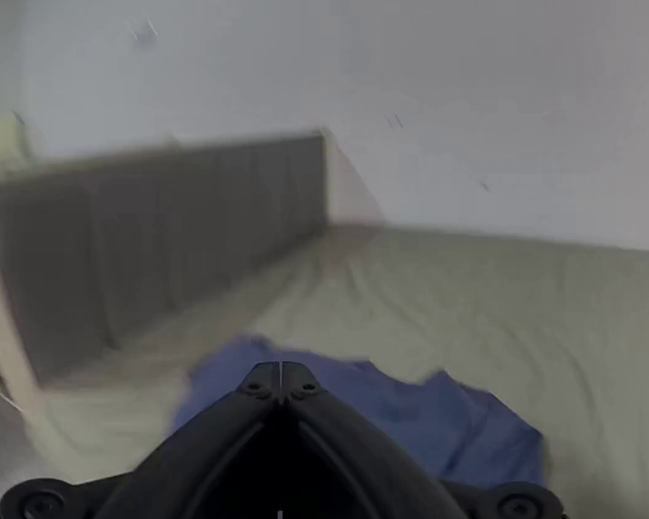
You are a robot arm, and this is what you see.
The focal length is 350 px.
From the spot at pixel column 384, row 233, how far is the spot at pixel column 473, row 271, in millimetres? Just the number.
405

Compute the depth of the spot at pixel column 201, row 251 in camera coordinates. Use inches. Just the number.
29.0

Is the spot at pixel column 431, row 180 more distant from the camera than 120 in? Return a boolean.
False

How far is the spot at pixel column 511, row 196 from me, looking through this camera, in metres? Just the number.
1.101

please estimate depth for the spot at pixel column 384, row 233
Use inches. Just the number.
47.7

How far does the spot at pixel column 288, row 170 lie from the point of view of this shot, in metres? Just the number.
1.024

